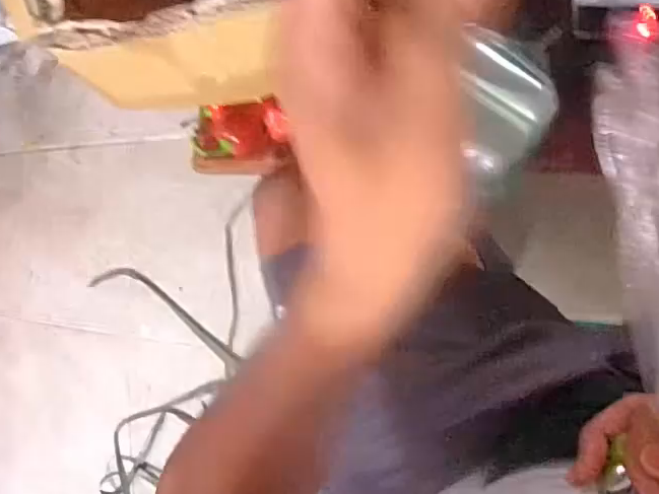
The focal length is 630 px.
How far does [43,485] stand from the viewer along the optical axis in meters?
1.377

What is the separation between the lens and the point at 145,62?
0.451 m

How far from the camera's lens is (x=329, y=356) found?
0.238m

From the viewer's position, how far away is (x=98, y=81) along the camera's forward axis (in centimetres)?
48.3

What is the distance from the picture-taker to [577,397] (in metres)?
0.452

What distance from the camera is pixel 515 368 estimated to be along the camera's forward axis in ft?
1.520

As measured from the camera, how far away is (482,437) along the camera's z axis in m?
0.469

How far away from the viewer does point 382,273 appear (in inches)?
8.14
